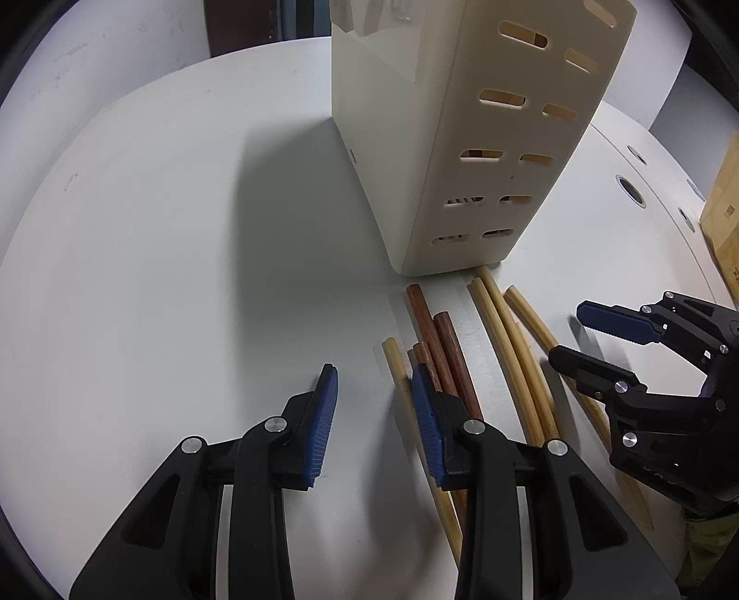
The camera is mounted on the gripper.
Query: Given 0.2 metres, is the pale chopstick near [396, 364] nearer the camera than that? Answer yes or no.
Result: Yes.
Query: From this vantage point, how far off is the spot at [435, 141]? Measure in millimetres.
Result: Approximately 77 millimetres.
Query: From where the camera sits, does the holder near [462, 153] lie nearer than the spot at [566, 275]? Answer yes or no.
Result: Yes.
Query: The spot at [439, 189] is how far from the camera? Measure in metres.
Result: Approximately 0.096 metres.
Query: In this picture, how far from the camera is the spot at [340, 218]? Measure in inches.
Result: Approximately 7.1 inches.
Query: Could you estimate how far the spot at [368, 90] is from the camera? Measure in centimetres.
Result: Approximately 11.2 centimetres.
